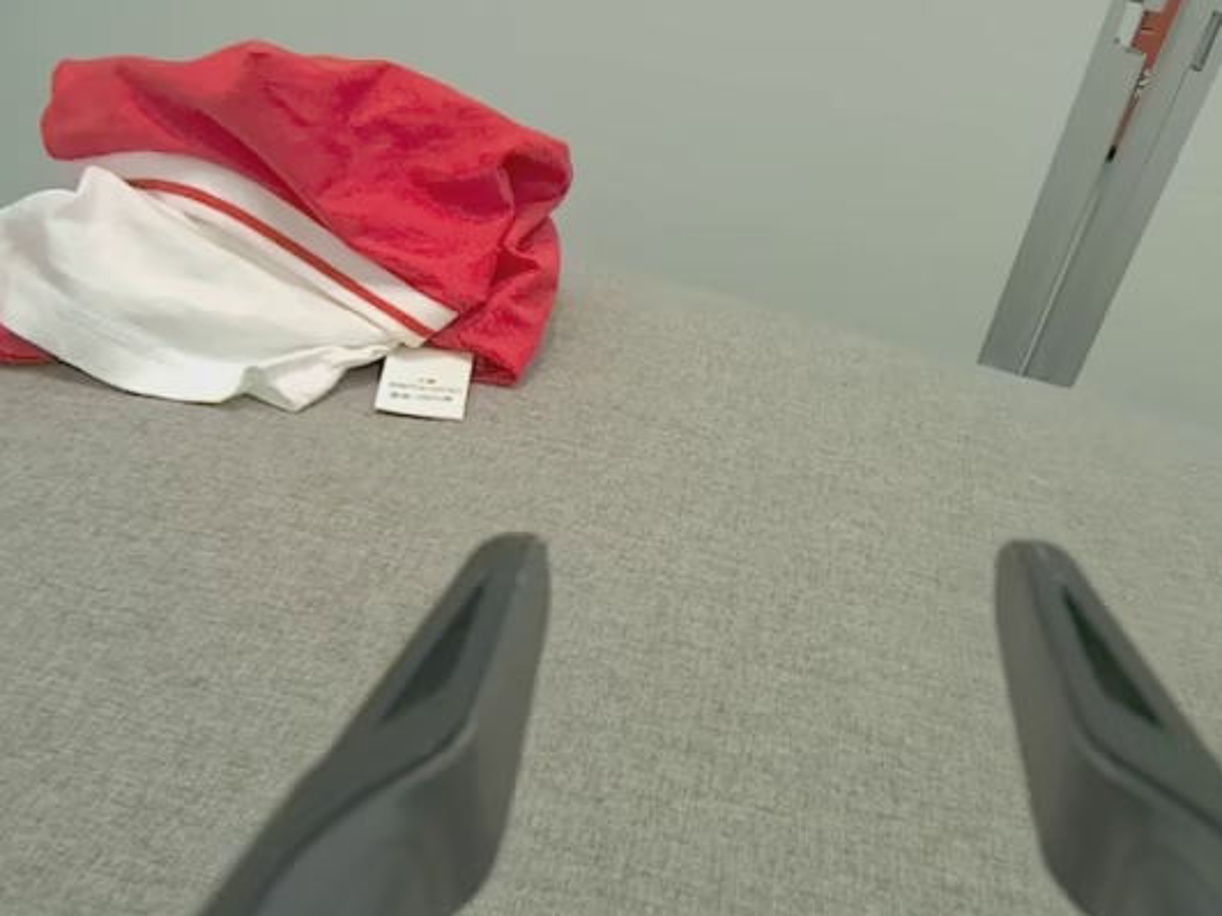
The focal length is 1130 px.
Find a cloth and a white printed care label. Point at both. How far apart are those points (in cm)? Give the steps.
Cloth: pixel (302, 219), depth: about 34.1 cm
White printed care label: pixel (424, 380), depth: about 34.4 cm
Offset in the image plane: about 6.1 cm
Depth offset = 34.4 - 34.1 = 0.3 cm
Straight-line distance = sqrt(offset in the image plane^2 + depth offset^2) = sqrt(6.1^2 + 0.3^2) = 6.1 cm
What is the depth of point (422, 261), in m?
0.345
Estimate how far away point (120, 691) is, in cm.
23.3
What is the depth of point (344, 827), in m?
0.073
